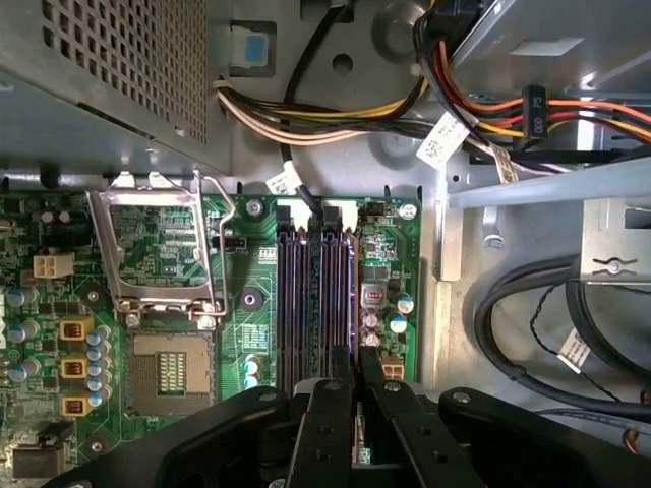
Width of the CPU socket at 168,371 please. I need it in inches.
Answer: approximately 1.6 in
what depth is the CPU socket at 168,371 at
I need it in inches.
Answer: approximately 7.6 in
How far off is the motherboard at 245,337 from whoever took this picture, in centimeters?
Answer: approximately 19.4 cm
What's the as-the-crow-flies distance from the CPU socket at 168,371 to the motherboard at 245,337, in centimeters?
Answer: approximately 4.1 cm
